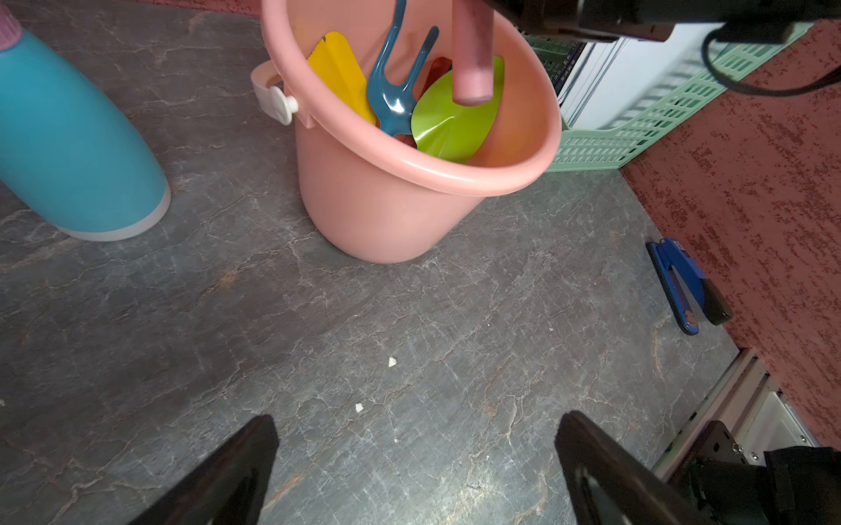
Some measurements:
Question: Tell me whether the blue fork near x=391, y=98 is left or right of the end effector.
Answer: left

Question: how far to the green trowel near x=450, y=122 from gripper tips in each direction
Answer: right: 33 millimetres / up: 70 millimetres / forward: 256 millimetres

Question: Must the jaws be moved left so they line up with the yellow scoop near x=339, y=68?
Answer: yes

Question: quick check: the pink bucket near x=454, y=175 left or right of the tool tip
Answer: right

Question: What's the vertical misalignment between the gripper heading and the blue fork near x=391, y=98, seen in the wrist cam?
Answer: up: 90 millimetres

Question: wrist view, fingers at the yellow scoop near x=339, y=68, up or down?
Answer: up

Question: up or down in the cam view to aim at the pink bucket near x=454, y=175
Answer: up

